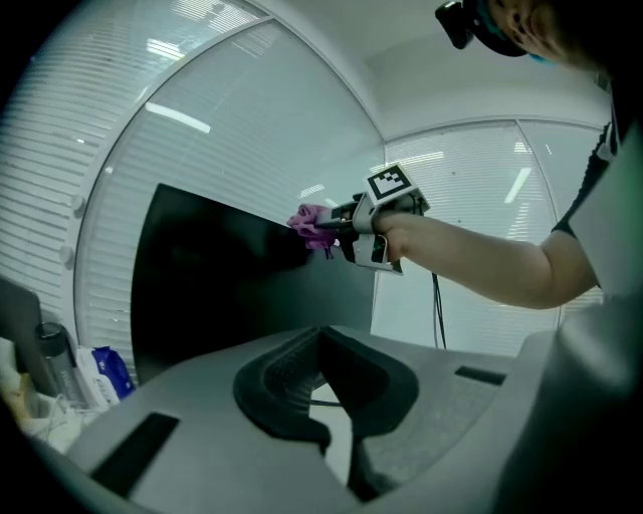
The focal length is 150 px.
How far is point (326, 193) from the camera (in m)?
0.596
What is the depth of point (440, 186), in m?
0.848
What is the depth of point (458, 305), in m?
0.700
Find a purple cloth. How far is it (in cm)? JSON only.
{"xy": [317, 238], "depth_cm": 30.2}
